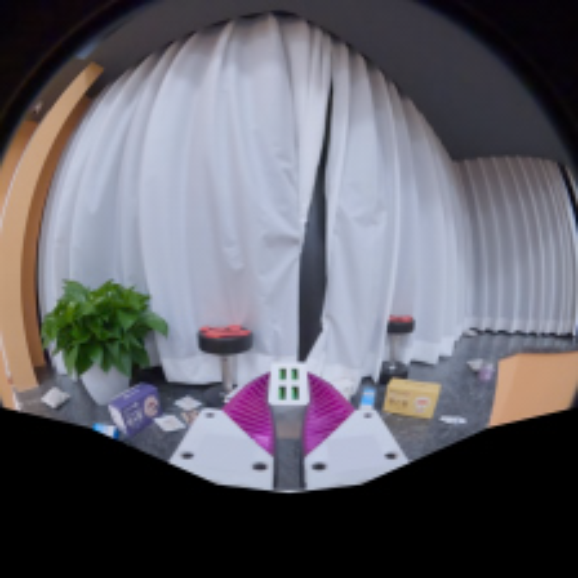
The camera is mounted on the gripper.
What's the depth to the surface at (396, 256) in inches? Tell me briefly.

29.5 inches or so.

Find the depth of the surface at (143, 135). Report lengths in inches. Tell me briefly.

20.1 inches or so.

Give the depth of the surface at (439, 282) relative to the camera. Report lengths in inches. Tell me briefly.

Its depth is about 34.9 inches.

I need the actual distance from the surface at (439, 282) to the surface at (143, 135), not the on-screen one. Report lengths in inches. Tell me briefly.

54.0 inches or so.

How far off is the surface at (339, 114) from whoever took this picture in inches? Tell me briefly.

The camera is 23.5 inches from the surface at (339, 114).

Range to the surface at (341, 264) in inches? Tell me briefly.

Depth: 27.3 inches.

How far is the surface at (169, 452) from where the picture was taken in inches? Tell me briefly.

It's 14.5 inches away.

